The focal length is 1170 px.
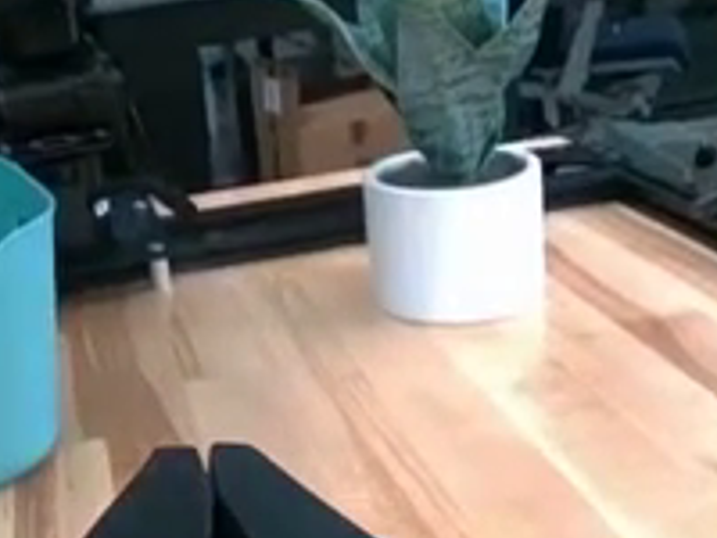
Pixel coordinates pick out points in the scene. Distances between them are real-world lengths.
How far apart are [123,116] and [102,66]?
0.120 ft

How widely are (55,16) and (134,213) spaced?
0.500 feet

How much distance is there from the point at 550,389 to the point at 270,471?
479 mm

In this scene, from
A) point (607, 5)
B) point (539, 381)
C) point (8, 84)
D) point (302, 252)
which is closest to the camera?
point (539, 381)

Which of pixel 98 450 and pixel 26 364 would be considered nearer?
pixel 26 364

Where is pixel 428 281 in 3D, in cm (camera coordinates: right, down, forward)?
(3.4, 0.7, 63.9)

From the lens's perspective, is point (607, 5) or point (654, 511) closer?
point (654, 511)

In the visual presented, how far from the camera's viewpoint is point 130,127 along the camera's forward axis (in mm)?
741

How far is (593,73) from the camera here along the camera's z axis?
3.460 metres

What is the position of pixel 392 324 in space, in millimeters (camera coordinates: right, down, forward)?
(15, 30, 645)

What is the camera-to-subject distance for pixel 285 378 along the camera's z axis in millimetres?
589

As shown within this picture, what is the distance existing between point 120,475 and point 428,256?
0.213 m

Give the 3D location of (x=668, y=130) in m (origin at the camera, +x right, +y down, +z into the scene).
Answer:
(0.900, -0.414, 3.767)

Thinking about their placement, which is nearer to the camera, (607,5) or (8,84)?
(8,84)

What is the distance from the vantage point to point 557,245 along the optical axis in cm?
74.1

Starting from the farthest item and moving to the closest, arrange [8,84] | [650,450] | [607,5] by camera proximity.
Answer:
[607,5]
[8,84]
[650,450]

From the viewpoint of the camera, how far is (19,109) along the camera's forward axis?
27.01 inches

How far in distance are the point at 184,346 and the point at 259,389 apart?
0.073 m

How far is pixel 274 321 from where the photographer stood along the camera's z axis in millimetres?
660

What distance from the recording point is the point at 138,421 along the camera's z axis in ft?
1.816

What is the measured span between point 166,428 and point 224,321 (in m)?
0.130

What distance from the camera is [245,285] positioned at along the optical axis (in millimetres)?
719

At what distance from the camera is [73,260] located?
724 mm
